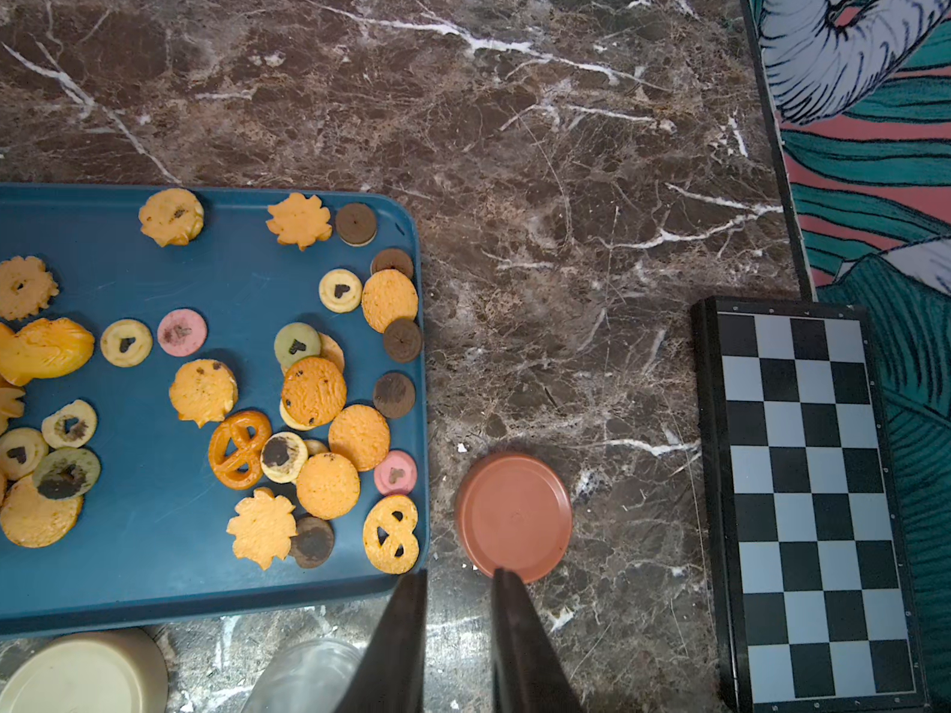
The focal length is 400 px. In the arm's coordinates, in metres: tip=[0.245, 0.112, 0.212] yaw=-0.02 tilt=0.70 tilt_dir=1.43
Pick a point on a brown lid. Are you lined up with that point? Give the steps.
Brown lid: pixel (513, 517)
Spot straight below the gripper: (430, 507)
Offset right in the picture ≈ 0.058 m
Offset up in the picture ≈ -0.005 m
Picture right, in the arm's axes = (cos(yaw), sin(yaw)) = (cos(-0.02), sin(-0.02)) = (1.000, -0.020)
Picture up, in the arm's axes = (-sin(yaw), cos(yaw)) = (0.020, 1.000)
Move = offset right × picture right + offset up × picture up = 0.058 × (1.000, -0.020) + (-0.005) × (0.020, 1.000) = (0.058, -0.006) m
Goal = tip + move = (0.245, 0.112) + (0.058, -0.006) = (0.303, 0.106) m
Distance to move = √(0.058² + (-0.006)²) = 0.058 m
Lined up (within 0.02 m)? 0.058 ≥ 0.02, so no
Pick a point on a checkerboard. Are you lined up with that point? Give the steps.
Checkerboard: pixel (809, 492)
Spot straight below the gripper: (430, 507)
Offset right in the picture ≈ 0.282 m
Offset up in the picture ≈ 0.011 m
Picture right, in the arm's axes = (cos(yaw), sin(yaw)) = (cos(-0.02), sin(-0.02)) = (1.000, -0.020)
Picture up, in the arm's axes = (-sin(yaw), cos(yaw)) = (0.020, 1.000)
Move = offset right × picture right + offset up × picture up = 0.282 × (1.000, -0.020) + 0.011 × (0.020, 1.000) = (0.282, 0.005) m
Goal = tip + move = (0.245, 0.112) + (0.282, 0.005) = (0.527, 0.117) m
Distance to move = √(0.282² + 0.005²) = 0.282 m
Lined up (within 0.02 m)? 0.282 ≥ 0.02, so no
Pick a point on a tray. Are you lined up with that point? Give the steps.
Tray: pixel (147, 572)
Spot straight below the gripper: (430, 507)
Offset right in the picture ≈ -0.180 m
Offset up in the picture ≈ -0.038 m
Picture right, in the arm's axes = (cos(yaw), sin(yaw)) = (cos(-0.02), sin(-0.02)) = (1.000, -0.020)
Picture up, in the arm's axes = (-sin(yaw), cos(yaw)) = (0.020, 1.000)
Move = offset right × picture right + offset up × picture up = -0.180 × (1.000, -0.020) + (-0.038) × (0.020, 1.000) = (-0.181, -0.034) m
Goal = tip + move = (0.245, 0.112) + (-0.181, -0.034) = (0.064, 0.078) m
Distance to move = √((-0.181)² + (-0.034)²) = 0.184 m
Lined up (within 0.02 m)? 0.184 ≥ 0.02, so no
